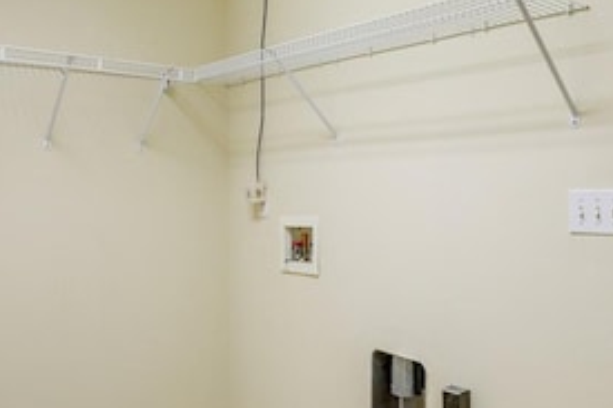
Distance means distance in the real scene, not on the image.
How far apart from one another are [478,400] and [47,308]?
162 cm

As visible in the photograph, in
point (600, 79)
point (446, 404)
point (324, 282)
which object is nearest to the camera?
point (600, 79)

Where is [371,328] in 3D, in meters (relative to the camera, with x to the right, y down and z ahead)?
(0.23, 0.43, 2.39)

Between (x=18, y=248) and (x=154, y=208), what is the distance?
52 cm

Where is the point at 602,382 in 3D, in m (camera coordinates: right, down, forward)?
(0.75, 0.45, 1.69)

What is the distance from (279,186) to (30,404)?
1.20m

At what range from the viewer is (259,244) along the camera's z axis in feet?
9.68

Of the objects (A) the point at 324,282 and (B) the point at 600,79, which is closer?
(B) the point at 600,79

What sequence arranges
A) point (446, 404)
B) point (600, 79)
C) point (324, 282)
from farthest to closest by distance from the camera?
point (324, 282) → point (446, 404) → point (600, 79)

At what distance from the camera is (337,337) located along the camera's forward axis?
8.35 feet

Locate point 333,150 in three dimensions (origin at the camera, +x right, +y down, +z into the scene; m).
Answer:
(0.11, -0.20, 2.55)

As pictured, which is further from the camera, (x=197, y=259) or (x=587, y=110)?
(x=197, y=259)

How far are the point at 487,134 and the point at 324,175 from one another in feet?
2.59

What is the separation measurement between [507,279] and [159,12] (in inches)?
72.9

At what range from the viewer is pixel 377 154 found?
2348mm

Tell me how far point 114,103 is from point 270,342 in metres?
1.14

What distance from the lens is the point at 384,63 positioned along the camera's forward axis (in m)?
2.31

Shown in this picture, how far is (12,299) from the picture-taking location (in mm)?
2636

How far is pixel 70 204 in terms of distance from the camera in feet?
8.99

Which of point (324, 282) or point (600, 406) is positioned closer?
point (600, 406)

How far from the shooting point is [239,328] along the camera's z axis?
3080mm

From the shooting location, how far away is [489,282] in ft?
6.44

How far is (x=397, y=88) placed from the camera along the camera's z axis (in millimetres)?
2257
